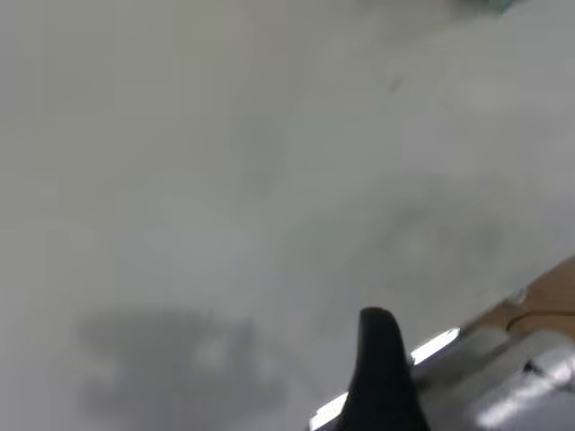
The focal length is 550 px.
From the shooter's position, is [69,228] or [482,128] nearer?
[69,228]

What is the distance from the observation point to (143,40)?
0.504 m

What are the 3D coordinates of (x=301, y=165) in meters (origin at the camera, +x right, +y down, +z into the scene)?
(0.007, -0.053, 0.515)

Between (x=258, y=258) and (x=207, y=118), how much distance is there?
0.136 meters

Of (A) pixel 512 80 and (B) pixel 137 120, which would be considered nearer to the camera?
(B) pixel 137 120

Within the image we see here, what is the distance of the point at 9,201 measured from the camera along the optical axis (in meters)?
0.452

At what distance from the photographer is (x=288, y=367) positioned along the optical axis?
1.579 ft

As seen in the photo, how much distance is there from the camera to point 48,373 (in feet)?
1.436

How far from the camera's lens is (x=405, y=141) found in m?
0.543

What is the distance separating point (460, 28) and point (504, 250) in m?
0.237

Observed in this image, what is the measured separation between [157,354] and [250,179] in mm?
172

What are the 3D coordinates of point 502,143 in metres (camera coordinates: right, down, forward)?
(0.214, -0.081, 0.567)

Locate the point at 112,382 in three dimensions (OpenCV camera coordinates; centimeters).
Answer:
(-14.6, 12.9, 44.8)

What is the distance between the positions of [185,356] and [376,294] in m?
0.180

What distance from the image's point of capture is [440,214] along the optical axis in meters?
0.538

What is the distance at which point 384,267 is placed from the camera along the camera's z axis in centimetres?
51.6

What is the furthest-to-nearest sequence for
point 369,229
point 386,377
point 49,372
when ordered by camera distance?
point 369,229, point 49,372, point 386,377

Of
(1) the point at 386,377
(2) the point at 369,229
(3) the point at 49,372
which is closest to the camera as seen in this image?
(1) the point at 386,377

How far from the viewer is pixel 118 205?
472mm

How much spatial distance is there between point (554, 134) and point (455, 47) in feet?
0.455

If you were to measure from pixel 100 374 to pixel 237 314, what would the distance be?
0.119 meters

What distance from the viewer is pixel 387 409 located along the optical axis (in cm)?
8.7

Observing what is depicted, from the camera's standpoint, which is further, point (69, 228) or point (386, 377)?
point (69, 228)
